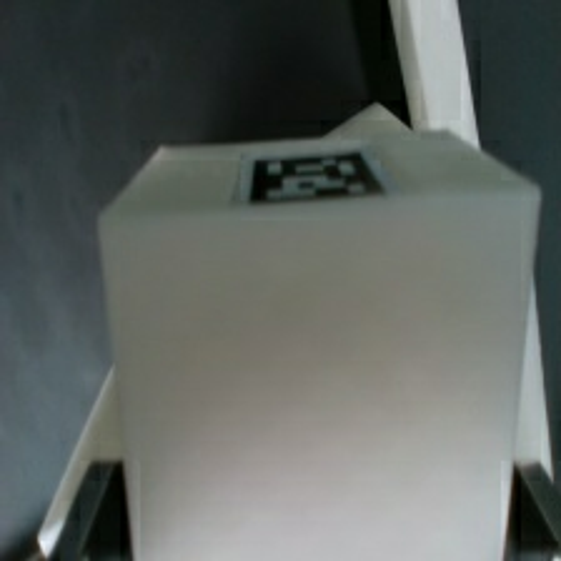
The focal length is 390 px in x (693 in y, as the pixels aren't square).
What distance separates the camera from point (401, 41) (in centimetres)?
19.5

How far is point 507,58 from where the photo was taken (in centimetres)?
20.8

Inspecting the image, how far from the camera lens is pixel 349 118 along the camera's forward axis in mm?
212

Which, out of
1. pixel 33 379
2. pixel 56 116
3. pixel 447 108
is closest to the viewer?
pixel 447 108

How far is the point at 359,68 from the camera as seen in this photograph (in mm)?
207

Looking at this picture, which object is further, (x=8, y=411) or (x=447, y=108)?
(x=8, y=411)

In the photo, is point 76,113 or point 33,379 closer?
point 76,113

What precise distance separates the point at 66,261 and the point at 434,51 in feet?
0.663

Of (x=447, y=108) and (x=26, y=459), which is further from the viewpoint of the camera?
(x=26, y=459)

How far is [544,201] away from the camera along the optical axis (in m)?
0.223

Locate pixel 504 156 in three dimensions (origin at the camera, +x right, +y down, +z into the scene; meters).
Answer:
(0.121, -0.037, 0.218)

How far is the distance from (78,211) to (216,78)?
0.087 metres

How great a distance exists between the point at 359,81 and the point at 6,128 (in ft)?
0.613

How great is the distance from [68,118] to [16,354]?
0.289 feet

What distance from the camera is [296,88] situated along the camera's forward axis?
8.20 inches

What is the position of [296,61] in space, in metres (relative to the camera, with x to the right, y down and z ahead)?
(0.006, -0.063, 0.206)

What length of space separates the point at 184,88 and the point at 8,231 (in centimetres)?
10.9

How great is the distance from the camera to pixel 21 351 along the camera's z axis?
0.233m

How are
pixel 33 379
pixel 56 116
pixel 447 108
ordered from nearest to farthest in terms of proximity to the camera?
pixel 447 108, pixel 56 116, pixel 33 379

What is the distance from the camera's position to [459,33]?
0.177 metres

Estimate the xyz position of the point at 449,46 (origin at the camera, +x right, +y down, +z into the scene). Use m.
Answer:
(0.074, -0.058, 0.178)

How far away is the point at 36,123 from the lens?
0.685 feet
